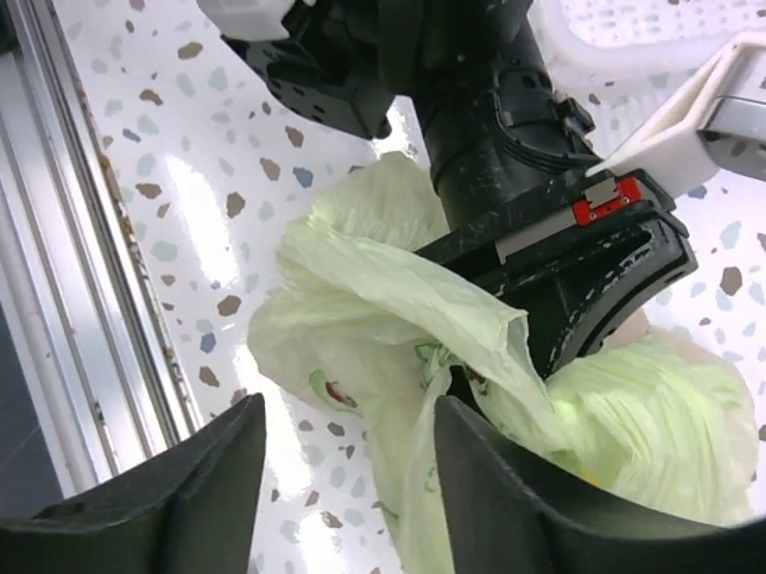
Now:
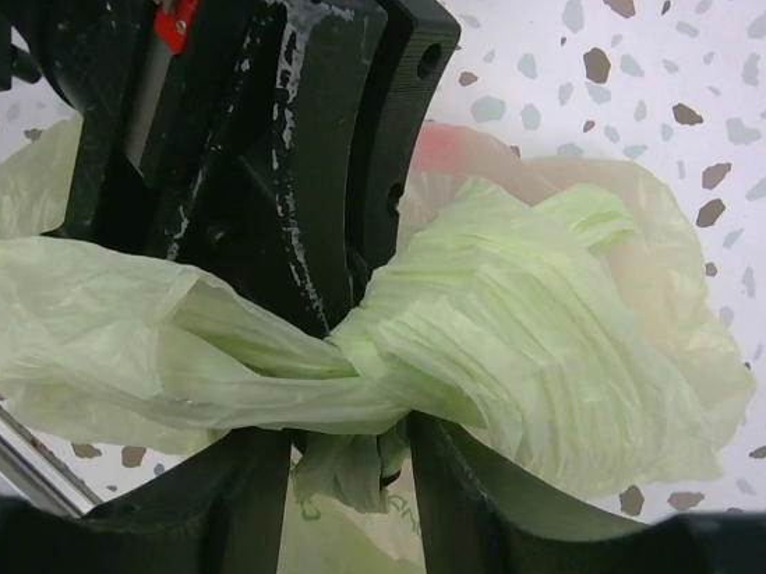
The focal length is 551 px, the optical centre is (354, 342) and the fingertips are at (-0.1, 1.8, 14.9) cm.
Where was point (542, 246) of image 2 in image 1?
[694, 389]
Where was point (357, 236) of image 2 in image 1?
[587, 345]
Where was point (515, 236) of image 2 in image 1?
[680, 377]
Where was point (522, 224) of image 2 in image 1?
[683, 371]
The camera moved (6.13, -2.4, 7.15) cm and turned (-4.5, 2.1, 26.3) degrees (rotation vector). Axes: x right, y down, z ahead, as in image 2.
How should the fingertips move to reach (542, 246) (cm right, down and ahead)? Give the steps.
Same point in image 1: (694, 389)
Lens distortion: small
Without the rotation = (694, 389) rotated by (4.5, -2.1, -26.3) degrees = (646, 198)
Shift in x = 646 - 542 = 104 px
Pixels from centre = 646 - 354 = 292 px
Depth = (focal length * move right - pixels from centre * move ahead) / shift = (551 * 6.13 - 292 * 7.15) / 104 = (3377.63 - 2087.8) / 104 = 1289.83 / 104 = 12.4 cm
Right of the camera = (x - centre x) * depth / focal length = (542 - 354) * 12.4 / 551 = 4.2 cm
Down from the camera = (y - centre y) * depth / focal length = (246 - 342) * 12.4 / 551 = -2.2 cm
From the fingertips = (right, down, depth) - fingertips = (4.2, -2.2, 12.4) - (-0.1, 1.8, 14.9) = (4.3, -4.0, -2.5) cm
Between the fingers? no
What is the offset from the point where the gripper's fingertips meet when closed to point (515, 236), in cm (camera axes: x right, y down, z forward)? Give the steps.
Same point in image 1: (680, 377)
Lens distortion: small
Without the rotation = (680, 377) rotated by (4.5, -2.1, -26.3) degrees = (629, 193)
Shift in x = 629 - 515 = 114 px
Pixels from centre = 629 - 354 = 275 px
Depth = (focal length * move right - pixels from centre * move ahead) / shift = (551 * 6.13 - 275 * 7.15) / 114 = (3377.63 - 1966.25) / 114 = 1411.38 / 114 = 12.4 cm
Right of the camera = (x - centre x) * depth / focal length = (515 - 354) * 12.4 / 551 = 3.6 cm
Down from the camera = (y - centre y) * depth / focal length = (236 - 342) * 12.4 / 551 = -2.4 cm
From the fingertips = (right, down, depth) - fingertips = (3.6, -2.4, 12.4) - (-0.1, 1.8, 14.9) = (3.7, -4.2, -2.5) cm
Between the fingers? no
